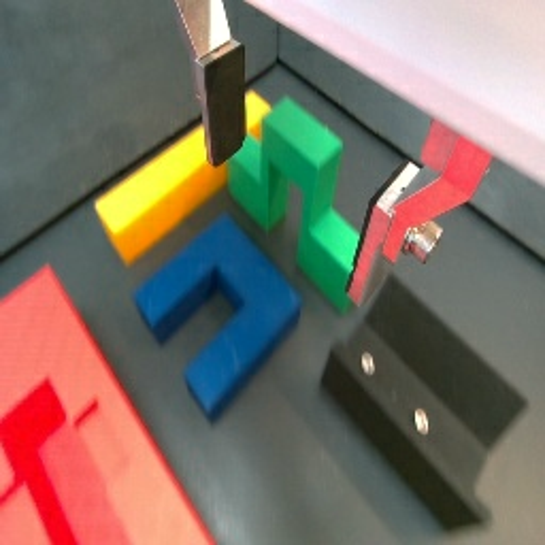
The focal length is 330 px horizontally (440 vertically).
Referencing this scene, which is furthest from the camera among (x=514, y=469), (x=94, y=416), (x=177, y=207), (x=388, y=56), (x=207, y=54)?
(x=177, y=207)

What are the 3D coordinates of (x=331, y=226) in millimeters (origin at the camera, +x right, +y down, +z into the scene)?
(56, -31, 290)

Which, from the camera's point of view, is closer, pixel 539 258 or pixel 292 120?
pixel 292 120

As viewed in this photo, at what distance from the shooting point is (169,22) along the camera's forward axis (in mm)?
381

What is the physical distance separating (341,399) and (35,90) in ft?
1.166

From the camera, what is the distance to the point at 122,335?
289 millimetres

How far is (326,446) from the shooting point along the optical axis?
0.254 metres

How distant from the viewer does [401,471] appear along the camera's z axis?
9.44 inches

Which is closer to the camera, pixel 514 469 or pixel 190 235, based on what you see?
pixel 514 469

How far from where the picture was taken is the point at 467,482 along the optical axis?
24.0 centimetres

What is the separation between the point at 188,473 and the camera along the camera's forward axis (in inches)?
9.58

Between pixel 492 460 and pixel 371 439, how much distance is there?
94mm

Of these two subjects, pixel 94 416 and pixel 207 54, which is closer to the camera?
pixel 207 54

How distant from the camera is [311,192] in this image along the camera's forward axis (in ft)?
0.859

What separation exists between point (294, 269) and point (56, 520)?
0.760ft

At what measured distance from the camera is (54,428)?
0.247 metres

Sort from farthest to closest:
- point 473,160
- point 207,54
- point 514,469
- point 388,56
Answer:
point 514,469 → point 207,54 → point 473,160 → point 388,56

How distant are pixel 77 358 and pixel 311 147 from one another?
7.86 inches

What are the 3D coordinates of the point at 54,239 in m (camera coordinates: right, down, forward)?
(-0.213, -0.027, 0.333)

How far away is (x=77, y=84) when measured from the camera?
1.109ft

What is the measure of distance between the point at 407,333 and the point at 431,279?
7.4 centimetres

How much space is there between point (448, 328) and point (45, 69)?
1.332ft

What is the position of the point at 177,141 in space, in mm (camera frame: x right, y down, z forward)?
(-106, -120, 399)
